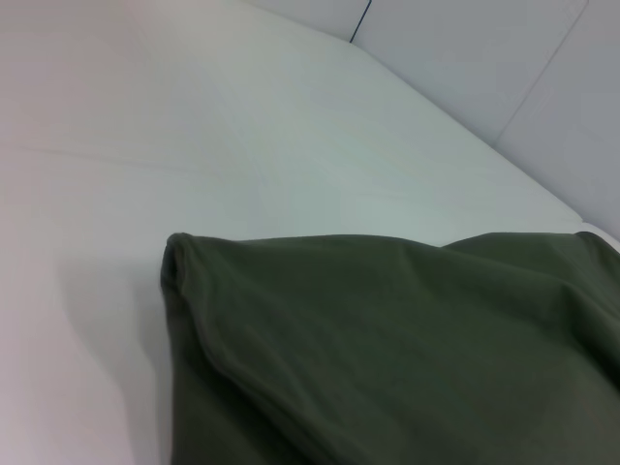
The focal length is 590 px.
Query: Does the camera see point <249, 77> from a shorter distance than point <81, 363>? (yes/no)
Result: no
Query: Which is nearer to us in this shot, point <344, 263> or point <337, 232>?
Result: Point <344, 263> is closer to the camera.
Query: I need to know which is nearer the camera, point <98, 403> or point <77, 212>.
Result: The nearer one is point <98, 403>.
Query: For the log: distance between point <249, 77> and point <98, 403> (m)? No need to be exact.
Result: I'd say 0.50 metres.
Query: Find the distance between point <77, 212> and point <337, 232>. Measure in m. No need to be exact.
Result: That's roughly 0.19 metres.
